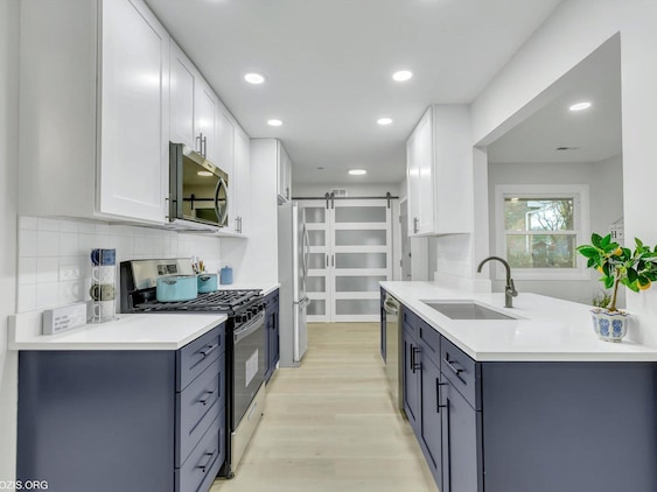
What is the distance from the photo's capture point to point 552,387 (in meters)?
1.25

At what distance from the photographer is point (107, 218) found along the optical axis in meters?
1.62

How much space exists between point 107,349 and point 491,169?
484 cm

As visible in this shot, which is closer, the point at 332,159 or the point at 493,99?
the point at 493,99

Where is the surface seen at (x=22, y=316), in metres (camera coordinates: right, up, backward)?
(-1.19, -0.28, -1.45)

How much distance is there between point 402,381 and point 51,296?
2.21m

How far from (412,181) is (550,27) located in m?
2.04

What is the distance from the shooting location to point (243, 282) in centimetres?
386

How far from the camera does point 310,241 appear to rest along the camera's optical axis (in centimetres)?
635

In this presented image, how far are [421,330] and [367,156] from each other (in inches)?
121

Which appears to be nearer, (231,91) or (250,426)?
(250,426)

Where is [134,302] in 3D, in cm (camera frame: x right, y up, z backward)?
(-114, -33, -218)

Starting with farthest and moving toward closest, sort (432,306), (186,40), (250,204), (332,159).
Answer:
(332,159) > (250,204) > (432,306) > (186,40)

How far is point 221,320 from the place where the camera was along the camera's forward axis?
75.1 inches

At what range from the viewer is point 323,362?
399 cm

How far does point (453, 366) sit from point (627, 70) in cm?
132

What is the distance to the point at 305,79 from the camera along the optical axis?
8.46ft

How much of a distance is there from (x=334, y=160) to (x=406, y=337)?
2944 mm

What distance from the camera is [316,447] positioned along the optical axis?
228 centimetres

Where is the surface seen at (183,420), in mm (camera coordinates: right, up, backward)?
(-579, -699, -1472)

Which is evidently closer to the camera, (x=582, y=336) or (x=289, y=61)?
(x=582, y=336)

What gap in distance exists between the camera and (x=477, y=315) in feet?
8.03

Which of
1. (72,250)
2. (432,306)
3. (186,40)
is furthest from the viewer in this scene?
(432,306)
